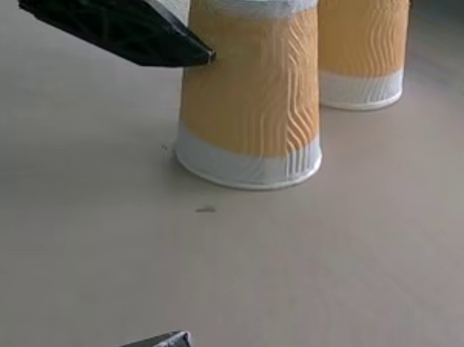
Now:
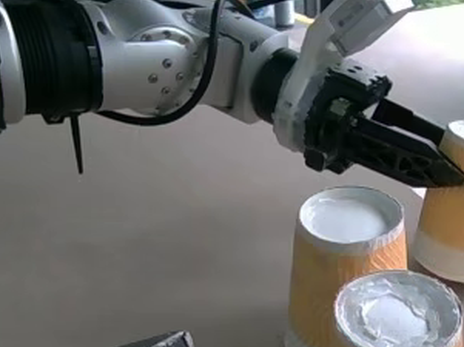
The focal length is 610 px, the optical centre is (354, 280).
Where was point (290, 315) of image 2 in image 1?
[177, 114]
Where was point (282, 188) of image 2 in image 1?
hidden
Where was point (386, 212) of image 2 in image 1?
out of view
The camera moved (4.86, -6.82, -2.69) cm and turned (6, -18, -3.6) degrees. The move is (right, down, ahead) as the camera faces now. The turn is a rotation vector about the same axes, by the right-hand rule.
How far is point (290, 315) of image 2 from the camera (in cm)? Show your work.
In image 1: (177, 114)
Lens distortion: small
With the camera's turn undone = (177, 114) rotated by (-6, 18, 3.6) degrees = (383, 182)
Parallax in y = 182 - 315 = -133 px
Pixels from centre = 182 - 280 = -98 px
Depth = (focal length * move down - pixels from centre * move ahead) / parallax = (610 * (-6.82) - (-98) * (-2.69)) / (-133) = (-4160.2 - 263.62) / (-133) = -4423.82 / (-133) = 33.3 cm
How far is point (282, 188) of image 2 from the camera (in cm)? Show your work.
In image 1: hidden, so can't triangulate
Estimated depth ~ 46.7 cm
